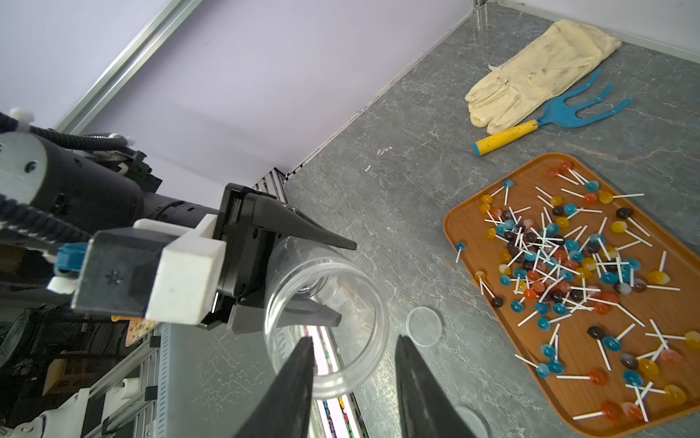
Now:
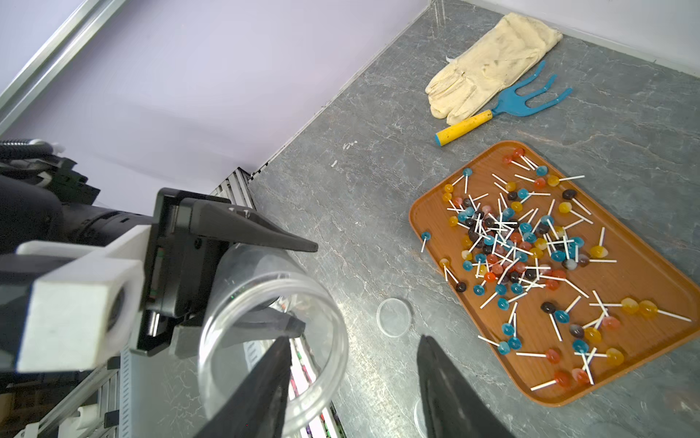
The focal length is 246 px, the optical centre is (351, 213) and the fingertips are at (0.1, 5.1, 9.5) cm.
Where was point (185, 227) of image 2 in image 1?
[248, 218]
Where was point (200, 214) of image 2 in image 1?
[261, 207]
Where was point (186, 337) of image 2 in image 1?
[241, 315]
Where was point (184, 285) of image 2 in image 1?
[242, 269]
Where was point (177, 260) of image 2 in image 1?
[238, 246]
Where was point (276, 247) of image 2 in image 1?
[322, 242]
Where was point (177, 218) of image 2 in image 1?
[241, 210]
